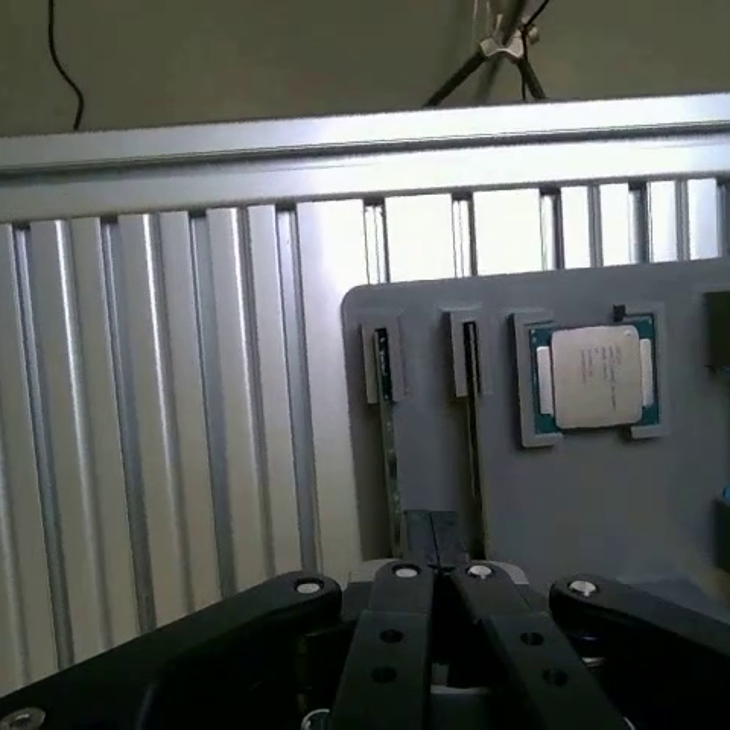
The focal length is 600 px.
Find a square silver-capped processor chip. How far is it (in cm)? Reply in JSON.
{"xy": [599, 376], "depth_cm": 25.2}
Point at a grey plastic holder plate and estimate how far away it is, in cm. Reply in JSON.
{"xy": [609, 502], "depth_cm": 27.0}
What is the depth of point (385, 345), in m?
0.245
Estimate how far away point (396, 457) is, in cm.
26.8
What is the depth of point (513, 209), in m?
0.270
